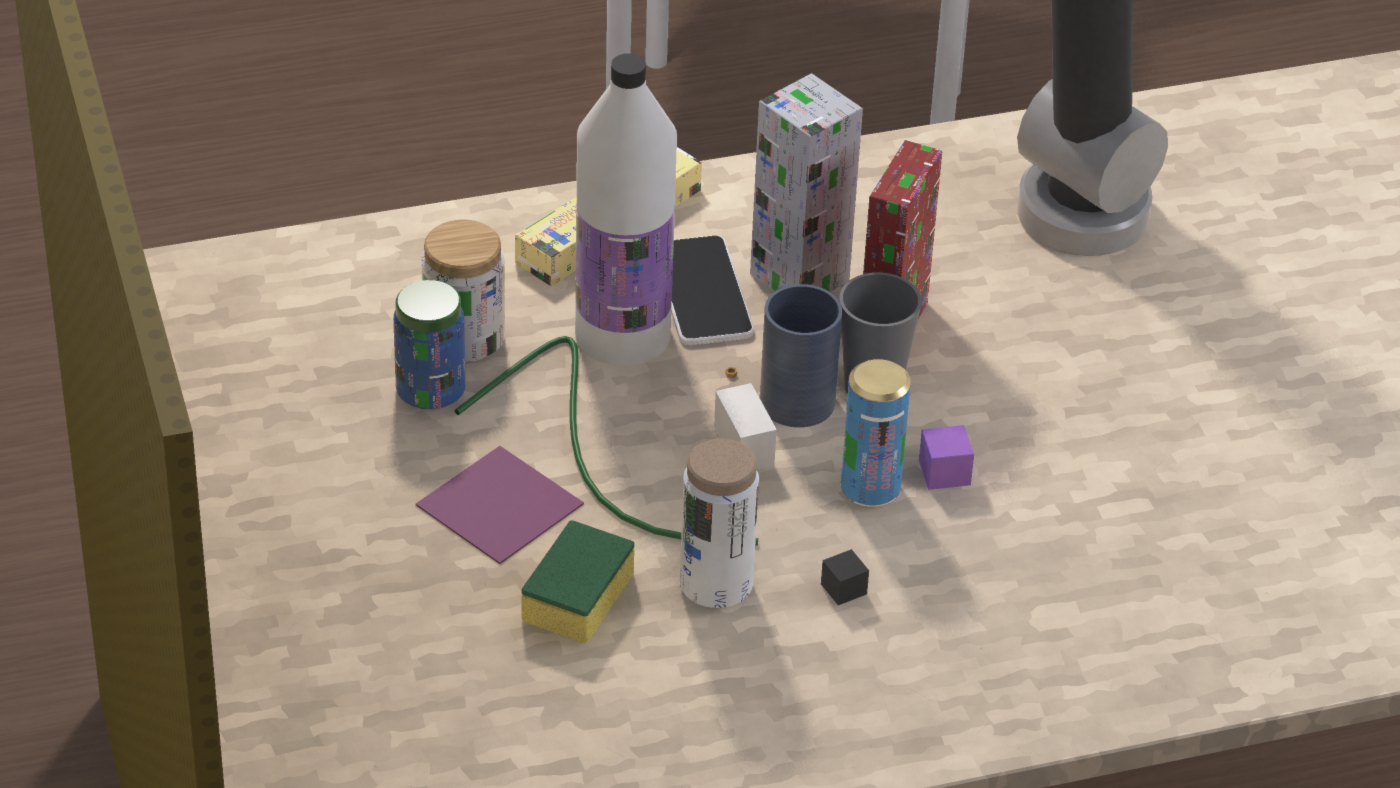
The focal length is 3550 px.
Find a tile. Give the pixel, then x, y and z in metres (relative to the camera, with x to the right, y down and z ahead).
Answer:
(499, 504), at (-0.175, 0.097, 3.104)

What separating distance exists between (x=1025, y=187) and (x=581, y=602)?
70.3 cm

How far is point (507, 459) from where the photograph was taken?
3.15 m

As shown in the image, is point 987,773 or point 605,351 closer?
point 987,773

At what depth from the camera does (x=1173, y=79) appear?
459.8cm

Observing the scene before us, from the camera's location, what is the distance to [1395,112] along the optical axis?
3.56 metres

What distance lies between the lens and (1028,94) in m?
4.57

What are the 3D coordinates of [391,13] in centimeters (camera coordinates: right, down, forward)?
(-40.4, -49.8, 465.2)

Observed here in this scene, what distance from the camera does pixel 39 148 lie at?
124.30 inches

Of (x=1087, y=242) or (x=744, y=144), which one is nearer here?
(x=1087, y=242)

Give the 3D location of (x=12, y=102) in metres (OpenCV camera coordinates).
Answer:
(-0.868, -0.368, 4.488)

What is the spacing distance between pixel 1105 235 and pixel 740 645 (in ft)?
2.05

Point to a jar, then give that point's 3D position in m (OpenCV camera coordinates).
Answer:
[473,277], at (-0.202, -0.104, 3.176)

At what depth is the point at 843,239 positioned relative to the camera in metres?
3.30

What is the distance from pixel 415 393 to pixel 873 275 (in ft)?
1.39

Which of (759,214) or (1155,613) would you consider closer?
(1155,613)

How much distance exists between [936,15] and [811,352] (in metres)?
1.63

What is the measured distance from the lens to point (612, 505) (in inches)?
122.12

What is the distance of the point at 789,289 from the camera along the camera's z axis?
3166 mm
